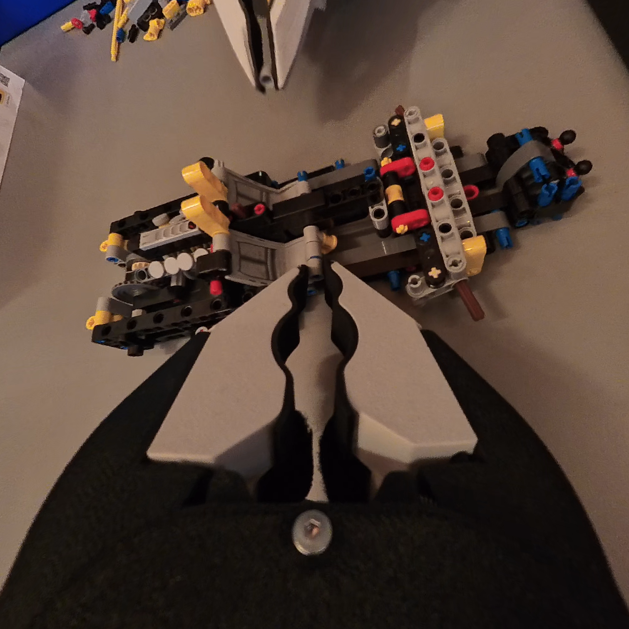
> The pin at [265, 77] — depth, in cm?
16.1 centimeters
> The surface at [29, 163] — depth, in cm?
29.0 centimeters
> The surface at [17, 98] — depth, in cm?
32.4 centimeters
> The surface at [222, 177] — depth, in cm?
14.3 centimeters
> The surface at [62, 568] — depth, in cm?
5.2 centimeters
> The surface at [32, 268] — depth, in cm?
25.1 centimeters
